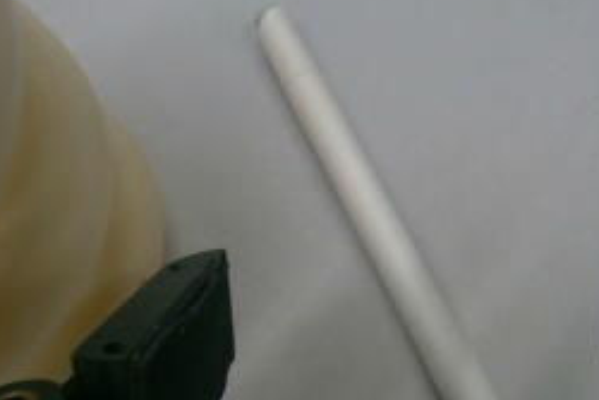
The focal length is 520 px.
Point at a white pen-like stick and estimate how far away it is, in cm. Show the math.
Position in the image: (456, 374)
Edges: (364, 243), (400, 224)
Span in pixels = √((400 − 364)² + (243 − 224)²) = 41 px
Real span ≈ 1.1 cm
Distance from the camera = focal length × real span ÷ span in pixels = 520 × 1.1 ÷ 41 = 14.0 cm
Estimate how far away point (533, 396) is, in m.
0.141
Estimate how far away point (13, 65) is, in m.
0.073
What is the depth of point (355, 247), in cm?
15.1
